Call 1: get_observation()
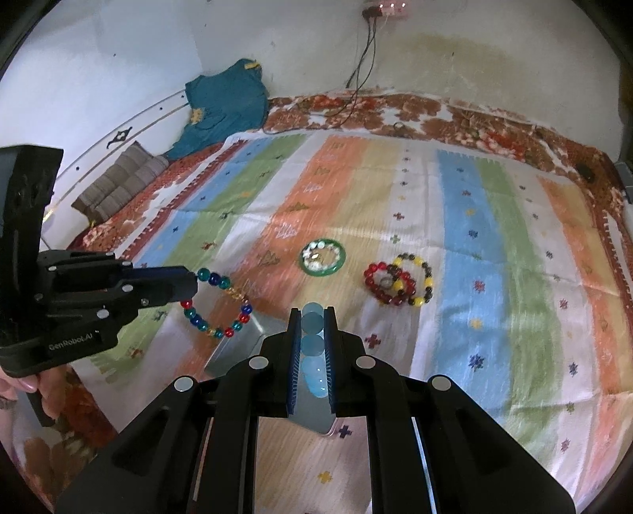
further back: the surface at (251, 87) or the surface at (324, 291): surface at (251, 87)
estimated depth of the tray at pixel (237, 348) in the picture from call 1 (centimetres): 25
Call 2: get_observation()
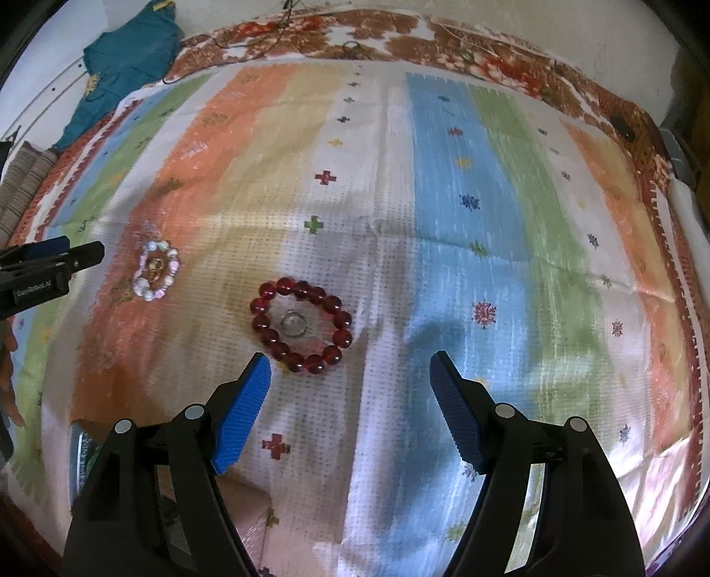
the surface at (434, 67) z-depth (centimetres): 40
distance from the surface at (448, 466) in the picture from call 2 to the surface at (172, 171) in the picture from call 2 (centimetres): 41
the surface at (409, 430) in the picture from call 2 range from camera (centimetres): 16
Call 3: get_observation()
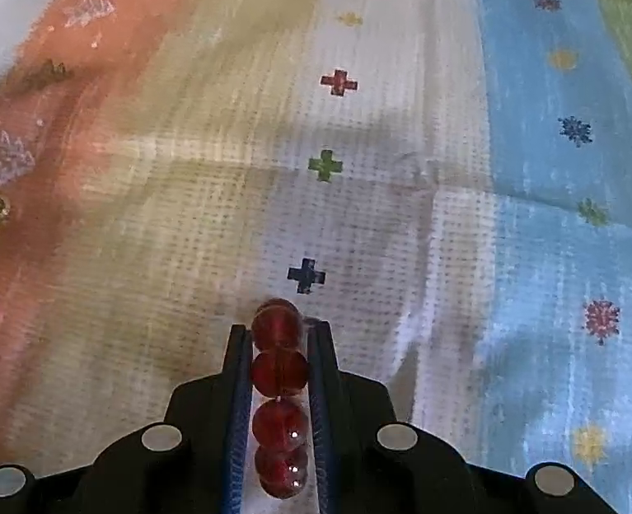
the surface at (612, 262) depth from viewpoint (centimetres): 23
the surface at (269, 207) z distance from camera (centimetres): 24
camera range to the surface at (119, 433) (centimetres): 20
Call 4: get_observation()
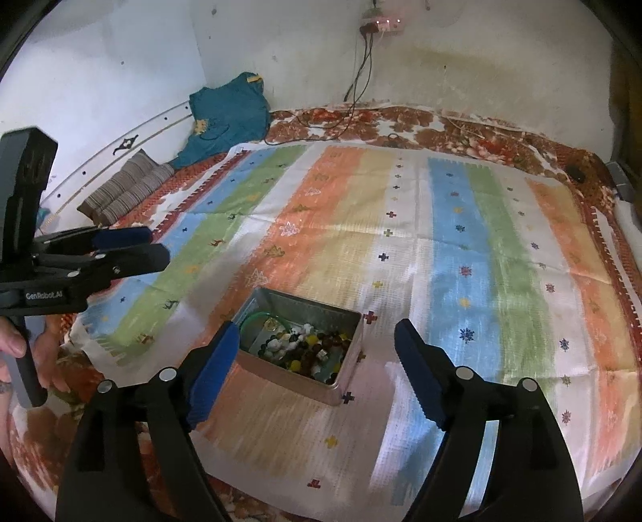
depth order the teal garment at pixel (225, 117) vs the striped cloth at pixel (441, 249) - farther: teal garment
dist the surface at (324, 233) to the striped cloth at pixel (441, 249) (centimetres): 22
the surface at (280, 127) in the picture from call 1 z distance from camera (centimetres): 79
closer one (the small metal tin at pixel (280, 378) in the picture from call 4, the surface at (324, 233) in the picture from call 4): small metal tin at pixel (280, 378) in the picture from call 4
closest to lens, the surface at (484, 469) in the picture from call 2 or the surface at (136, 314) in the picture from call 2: surface at (484, 469) in the picture from call 2
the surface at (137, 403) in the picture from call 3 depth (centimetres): 20
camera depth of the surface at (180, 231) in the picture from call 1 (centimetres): 48
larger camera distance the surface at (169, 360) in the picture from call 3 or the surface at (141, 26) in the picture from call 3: surface at (141, 26) in the picture from call 3
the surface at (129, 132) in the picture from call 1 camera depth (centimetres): 72
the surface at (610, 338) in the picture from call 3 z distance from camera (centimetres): 21
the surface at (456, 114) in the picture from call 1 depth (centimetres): 65
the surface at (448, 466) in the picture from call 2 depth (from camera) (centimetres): 15
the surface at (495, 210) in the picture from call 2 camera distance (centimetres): 24
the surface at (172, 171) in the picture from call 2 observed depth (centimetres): 26
